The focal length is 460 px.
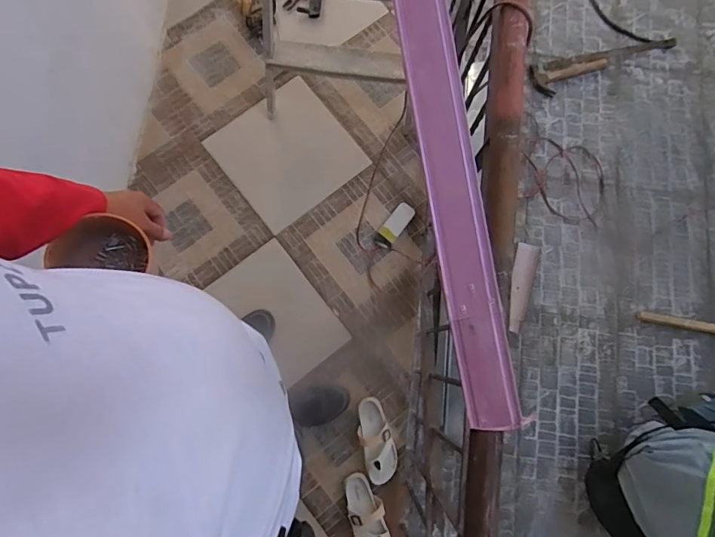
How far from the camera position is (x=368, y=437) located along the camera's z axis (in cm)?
139.9

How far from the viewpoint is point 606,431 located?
4.466ft

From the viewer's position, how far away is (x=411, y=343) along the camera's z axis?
1405 millimetres

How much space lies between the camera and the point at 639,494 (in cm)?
115.6

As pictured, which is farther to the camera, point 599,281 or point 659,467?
point 599,281

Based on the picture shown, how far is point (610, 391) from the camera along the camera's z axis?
4.628 ft

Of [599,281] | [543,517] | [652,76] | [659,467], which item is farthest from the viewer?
[652,76]

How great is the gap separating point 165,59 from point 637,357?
74.65 inches

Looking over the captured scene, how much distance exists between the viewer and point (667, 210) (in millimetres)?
1556

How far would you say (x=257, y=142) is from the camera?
5.276 ft

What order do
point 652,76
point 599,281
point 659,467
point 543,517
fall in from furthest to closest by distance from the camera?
point 652,76
point 599,281
point 543,517
point 659,467

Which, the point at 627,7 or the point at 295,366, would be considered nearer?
the point at 295,366

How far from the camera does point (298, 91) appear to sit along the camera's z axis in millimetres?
1598

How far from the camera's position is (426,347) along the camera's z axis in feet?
4.547

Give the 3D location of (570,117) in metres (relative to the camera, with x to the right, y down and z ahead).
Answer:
(0.759, -0.539, 1.623)

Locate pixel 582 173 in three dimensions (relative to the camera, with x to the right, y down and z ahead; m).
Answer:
(0.772, -0.325, 1.562)

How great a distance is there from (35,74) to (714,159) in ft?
6.795

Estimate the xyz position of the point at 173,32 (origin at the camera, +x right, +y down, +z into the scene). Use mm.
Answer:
(-677, -869, 1680)

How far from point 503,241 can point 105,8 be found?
4.060 ft

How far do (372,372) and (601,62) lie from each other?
4.489 ft

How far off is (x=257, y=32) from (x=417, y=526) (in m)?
1.674

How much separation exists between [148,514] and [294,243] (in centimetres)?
130.0

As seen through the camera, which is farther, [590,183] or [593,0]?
[593,0]
